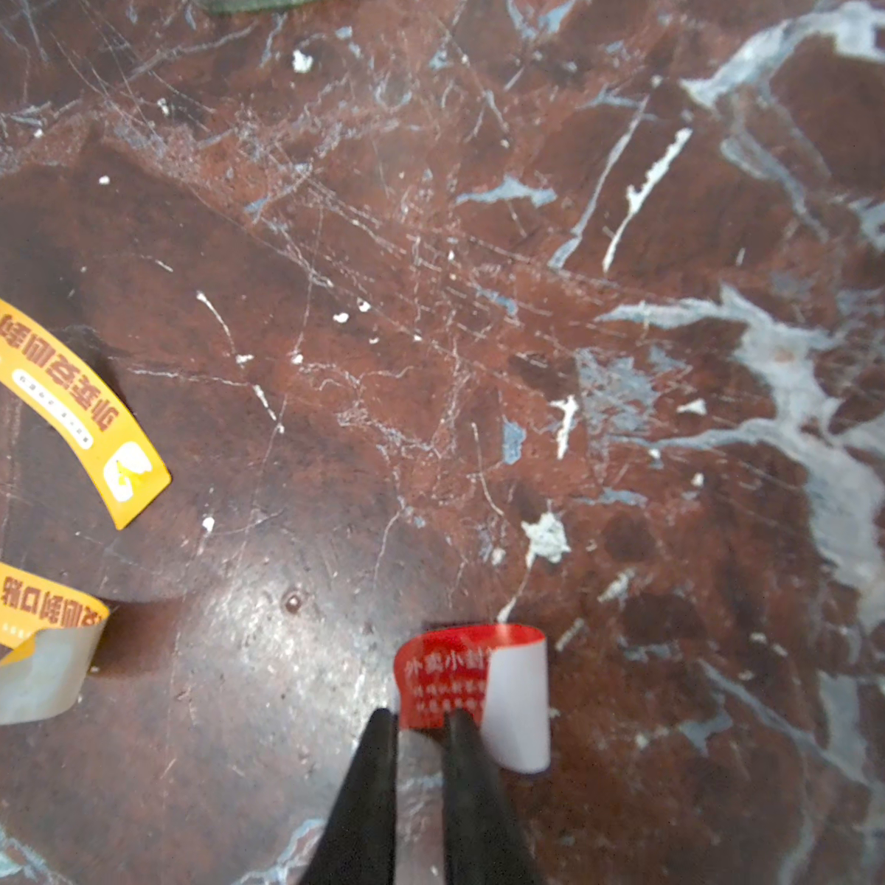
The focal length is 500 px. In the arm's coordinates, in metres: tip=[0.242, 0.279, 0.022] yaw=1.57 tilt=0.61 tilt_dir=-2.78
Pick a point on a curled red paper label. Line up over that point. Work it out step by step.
Curled red paper label: at (445, 667)
Where the gripper would land: (432, 708)
Offset right in the image ≈ 0.003 m
Offset up in the image ≈ 0.008 m
Image right, in the arm's axes = (cos(yaw), sin(yaw)) = (cos(1.57), sin(1.57)) = (0.001, 1.000)
Image up, in the arm's axes = (-sin(yaw), cos(yaw)) = (-1.000, 0.001)
Move = offset right · image right + offset up · image up = 0.003 · (0.001, 1.000) + 0.008 · (-1.000, 0.001) = (-0.008, 0.003) m
New position = tip + move = (0.242, 0.279) + (-0.008, 0.003) = (0.234, 0.282) m
Distance to move = √((-0.008)² + 0.003²) = 0.009 m
Lined up to begin with (within 0.02 m)? 0.009 < 0.02, so yes
